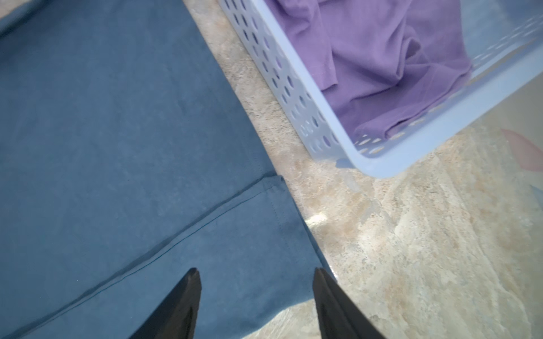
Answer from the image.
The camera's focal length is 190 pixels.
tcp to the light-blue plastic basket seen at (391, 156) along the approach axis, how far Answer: approx. 27 mm
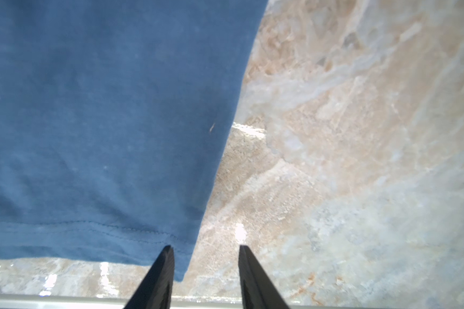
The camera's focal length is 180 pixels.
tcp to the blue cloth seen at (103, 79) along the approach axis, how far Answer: approx. 24 mm
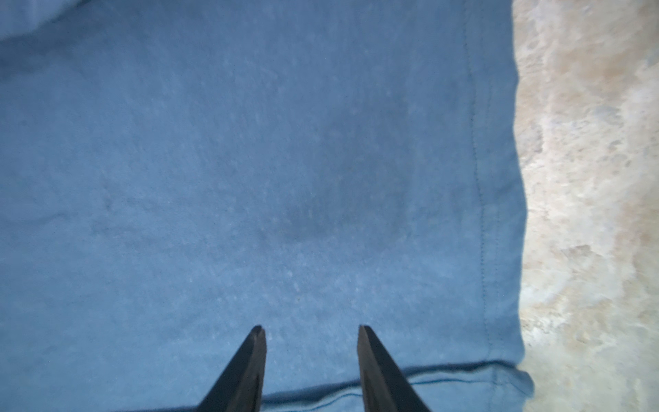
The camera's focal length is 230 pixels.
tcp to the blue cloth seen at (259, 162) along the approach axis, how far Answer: approx. 54 mm
